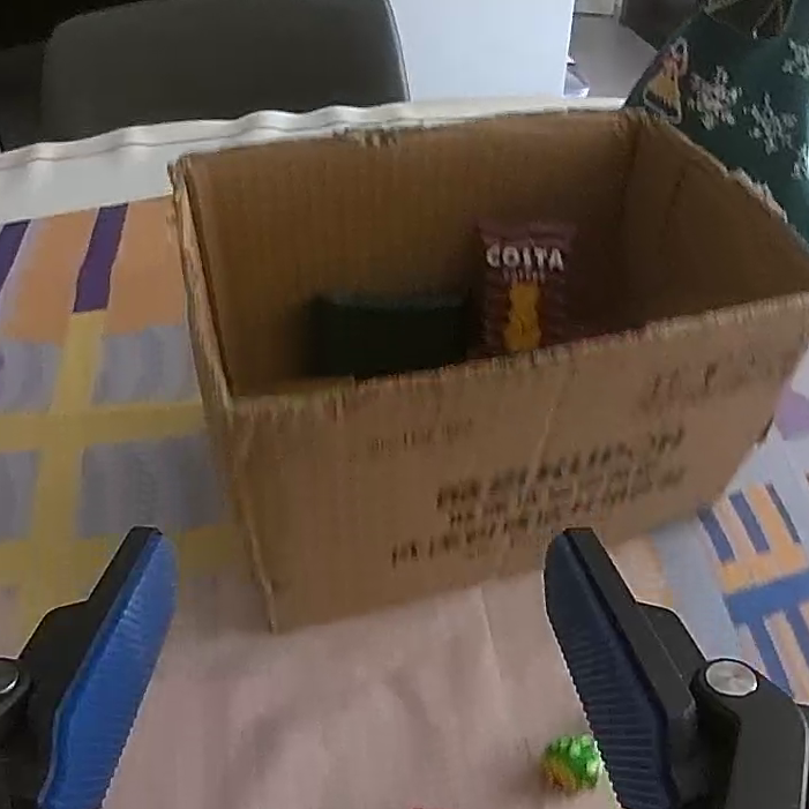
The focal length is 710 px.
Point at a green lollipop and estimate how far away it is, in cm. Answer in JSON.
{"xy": [574, 762], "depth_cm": 22.4}
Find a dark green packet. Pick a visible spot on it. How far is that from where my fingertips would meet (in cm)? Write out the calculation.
Where the fingertips would meet: pixel (358, 542), depth ≈ 13.1 cm
Dark green packet: pixel (387, 334), depth ≈ 35.8 cm
Ahead = object depth - fingertip depth = 35.8 - 13.1 = 22.7 cm
Right of the fingertips ≈ 1.4 cm
Down from the fingertips ≈ -4.7 cm
Distance = sqrt(ahead^2 + right^2 + down^2) = sqrt(22.7^2 + 1.4^2 + (-4.7)^2) = 23.2 cm
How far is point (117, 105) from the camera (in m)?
0.65
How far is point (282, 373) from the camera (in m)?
0.37
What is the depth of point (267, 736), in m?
0.26
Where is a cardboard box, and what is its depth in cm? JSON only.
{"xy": [484, 449], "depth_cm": 22.0}
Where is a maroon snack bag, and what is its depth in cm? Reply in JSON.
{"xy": [524, 293], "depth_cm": 34.0}
